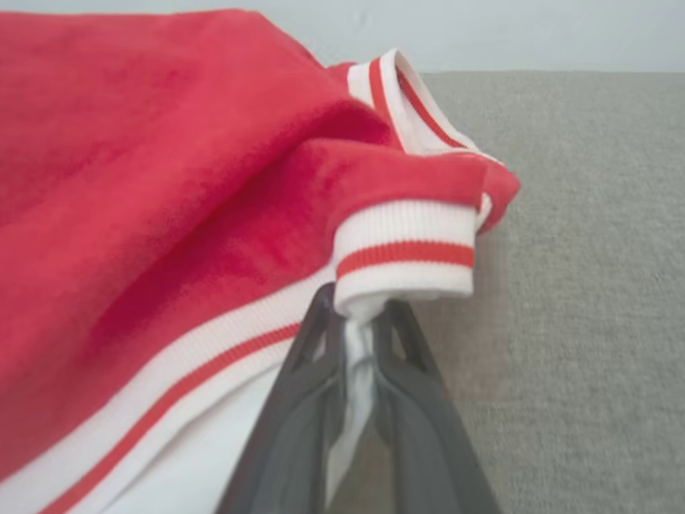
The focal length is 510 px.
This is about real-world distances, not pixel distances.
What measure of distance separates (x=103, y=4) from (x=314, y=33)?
230 millimetres

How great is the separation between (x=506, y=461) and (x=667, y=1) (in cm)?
49.7

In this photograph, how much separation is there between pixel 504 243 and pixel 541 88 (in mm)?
173

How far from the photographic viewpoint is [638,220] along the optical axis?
19.7 centimetres

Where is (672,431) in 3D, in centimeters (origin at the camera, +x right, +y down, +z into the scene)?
(9.3, 4.9, 13.0)

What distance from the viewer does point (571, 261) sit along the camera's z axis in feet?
0.60

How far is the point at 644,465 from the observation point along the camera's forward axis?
0.12 metres

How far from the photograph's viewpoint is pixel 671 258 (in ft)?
0.58

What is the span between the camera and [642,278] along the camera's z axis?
172 millimetres

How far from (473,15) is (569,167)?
323 millimetres

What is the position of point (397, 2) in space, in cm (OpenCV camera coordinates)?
(5.5, -24.8, 49.6)

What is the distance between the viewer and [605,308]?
0.538ft

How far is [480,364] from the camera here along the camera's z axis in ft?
0.51

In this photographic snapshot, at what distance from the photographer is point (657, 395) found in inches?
5.45

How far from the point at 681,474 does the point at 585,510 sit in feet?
0.10

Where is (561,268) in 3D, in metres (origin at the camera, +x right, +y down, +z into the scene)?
(0.082, 0.004, 0.180)

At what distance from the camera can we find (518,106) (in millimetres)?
294
